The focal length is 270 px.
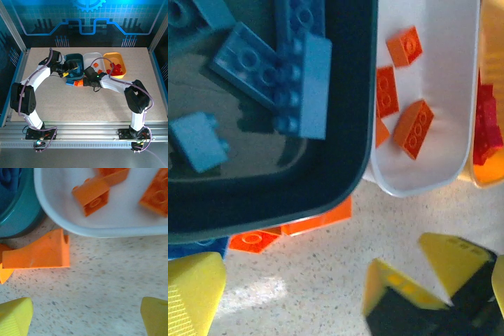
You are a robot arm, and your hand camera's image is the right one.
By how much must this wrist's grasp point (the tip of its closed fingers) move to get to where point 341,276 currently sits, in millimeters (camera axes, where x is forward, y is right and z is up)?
(199, -2, -83)

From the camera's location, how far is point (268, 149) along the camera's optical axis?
0.22 m

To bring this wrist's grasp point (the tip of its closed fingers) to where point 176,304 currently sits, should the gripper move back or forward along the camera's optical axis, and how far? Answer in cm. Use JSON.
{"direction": "back", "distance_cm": 1.9}

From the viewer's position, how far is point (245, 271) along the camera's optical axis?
0.23 m

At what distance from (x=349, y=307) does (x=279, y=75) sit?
25.7 centimetres

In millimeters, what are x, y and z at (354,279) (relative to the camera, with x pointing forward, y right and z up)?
(305, 20, -126)

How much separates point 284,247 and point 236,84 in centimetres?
14.1

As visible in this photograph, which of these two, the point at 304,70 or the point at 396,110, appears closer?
the point at 304,70

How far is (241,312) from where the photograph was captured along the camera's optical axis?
228 millimetres

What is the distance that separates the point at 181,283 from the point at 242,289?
16.8cm

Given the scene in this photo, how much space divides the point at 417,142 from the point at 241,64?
20.8 centimetres

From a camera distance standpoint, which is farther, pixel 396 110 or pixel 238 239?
pixel 396 110

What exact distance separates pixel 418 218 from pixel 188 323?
0.33 m

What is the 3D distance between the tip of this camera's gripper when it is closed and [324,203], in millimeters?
93

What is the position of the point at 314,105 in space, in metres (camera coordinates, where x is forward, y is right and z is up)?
(0.175, -0.013, 0.039)

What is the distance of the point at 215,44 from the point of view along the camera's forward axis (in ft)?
0.61

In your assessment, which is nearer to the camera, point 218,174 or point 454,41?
point 218,174

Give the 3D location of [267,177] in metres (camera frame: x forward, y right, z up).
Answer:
(0.217, -0.054, -0.007)

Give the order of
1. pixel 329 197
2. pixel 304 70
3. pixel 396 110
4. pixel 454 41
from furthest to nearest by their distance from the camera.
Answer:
pixel 454 41 > pixel 396 110 > pixel 329 197 > pixel 304 70

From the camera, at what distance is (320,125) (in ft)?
0.59

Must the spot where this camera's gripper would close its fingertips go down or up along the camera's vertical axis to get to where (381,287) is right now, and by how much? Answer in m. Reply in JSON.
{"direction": "down", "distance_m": 0.046}

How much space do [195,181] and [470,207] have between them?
17.32 inches

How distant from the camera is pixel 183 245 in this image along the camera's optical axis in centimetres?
17.8

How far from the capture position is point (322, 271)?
0.28 metres

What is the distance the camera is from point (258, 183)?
0.21 m

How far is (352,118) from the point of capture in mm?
204

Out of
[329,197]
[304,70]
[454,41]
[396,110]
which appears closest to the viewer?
[304,70]
